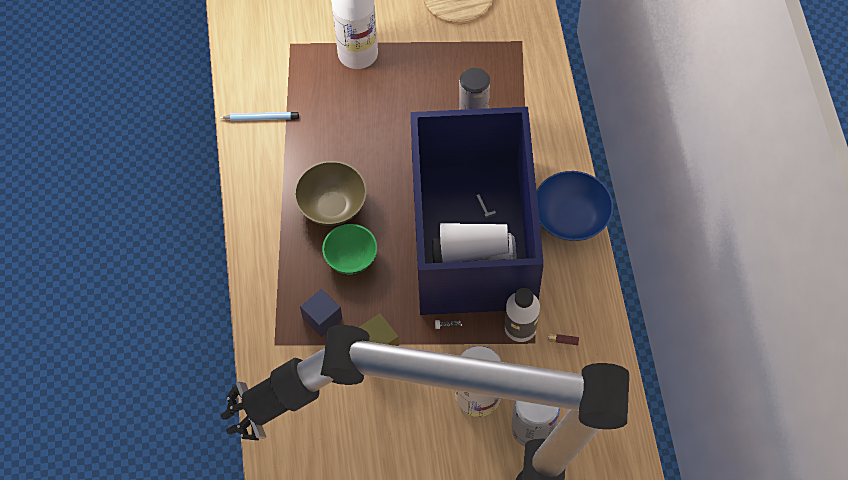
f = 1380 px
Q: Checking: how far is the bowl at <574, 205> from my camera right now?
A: Around 2.45 m.
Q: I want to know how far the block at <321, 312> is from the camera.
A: Around 2.30 m.
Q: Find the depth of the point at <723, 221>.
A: Around 2.43 m.
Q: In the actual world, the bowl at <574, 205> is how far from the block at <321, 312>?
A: Around 0.49 m.
